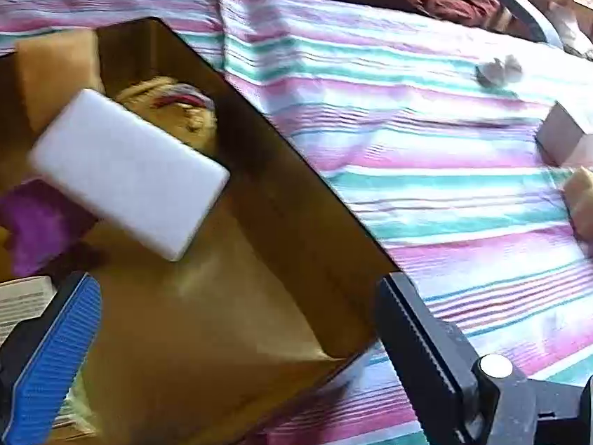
Prompt: how big is the white block at <130, 173> lengthwise
Response: around 3.9 inches

Prompt: How far back from the lens is the white block at <130, 173>?
Response: 8.8 inches from the camera.

Prompt: How far does the gold tray lie from the point of view of this shot?
Response: I'd say 8.3 inches.

